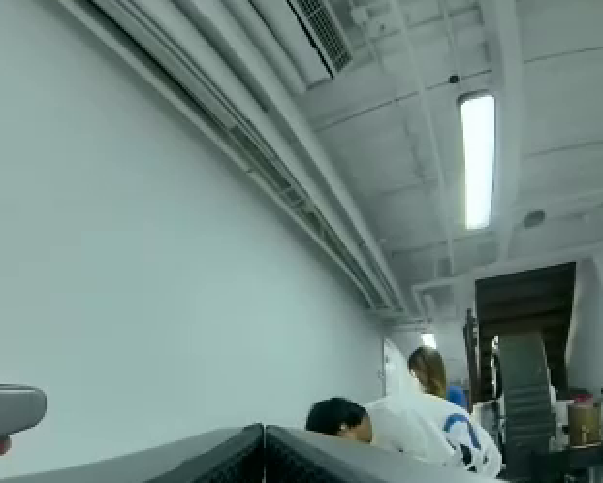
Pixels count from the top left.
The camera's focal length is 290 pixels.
Operator: Tell me: the spot at pixel (126, 319) or the spot at pixel (510, 466), which is nearer the camera?
Robot: the spot at pixel (126, 319)
Operator: Which is farther from the spot the photo was taken from, the spot at pixel (4, 359) or the spot at pixel (256, 286)?
Robot: the spot at pixel (256, 286)
Operator: Camera-wise, the spot at pixel (443, 262) or the spot at pixel (218, 18), which is closer?
Robot: the spot at pixel (218, 18)
Operator: If I'm looking through this camera, how far away is the spot at pixel (477, 305)? Roughly is fine.
Robot: ~10 ft
Operator: The spot at pixel (510, 466) is how far from the spot at pixel (256, 286)? Roughly is fine.
Robot: ~9 ft
